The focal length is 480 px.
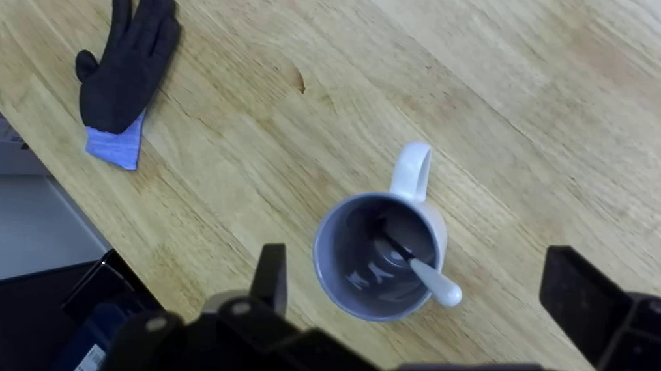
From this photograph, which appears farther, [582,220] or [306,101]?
[306,101]

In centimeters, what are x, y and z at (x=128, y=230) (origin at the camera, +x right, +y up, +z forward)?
(-22.5, -5.0, 52.8)

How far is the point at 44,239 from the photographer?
1.230 meters

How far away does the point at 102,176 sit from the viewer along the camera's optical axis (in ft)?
1.762

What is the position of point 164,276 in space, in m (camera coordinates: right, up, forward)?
(-0.180, -0.099, 0.513)

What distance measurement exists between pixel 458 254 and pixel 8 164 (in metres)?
1.243

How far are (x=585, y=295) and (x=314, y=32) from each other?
0.373 m

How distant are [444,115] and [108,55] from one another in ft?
1.160

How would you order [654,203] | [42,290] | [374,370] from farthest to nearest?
[42,290] → [654,203] → [374,370]

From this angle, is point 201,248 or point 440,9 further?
point 201,248

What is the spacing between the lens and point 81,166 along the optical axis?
1.794ft

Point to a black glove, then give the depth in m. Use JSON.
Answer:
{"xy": [123, 68], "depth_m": 0.501}

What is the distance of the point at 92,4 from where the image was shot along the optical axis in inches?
21.09

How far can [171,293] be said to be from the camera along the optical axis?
0.510m

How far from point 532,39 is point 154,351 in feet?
1.266

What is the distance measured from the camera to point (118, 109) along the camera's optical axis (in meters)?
0.502

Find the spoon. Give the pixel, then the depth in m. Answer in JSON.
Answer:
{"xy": [437, 283], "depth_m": 0.268}

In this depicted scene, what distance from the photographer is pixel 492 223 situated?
402 millimetres

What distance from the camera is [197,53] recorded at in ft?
1.616
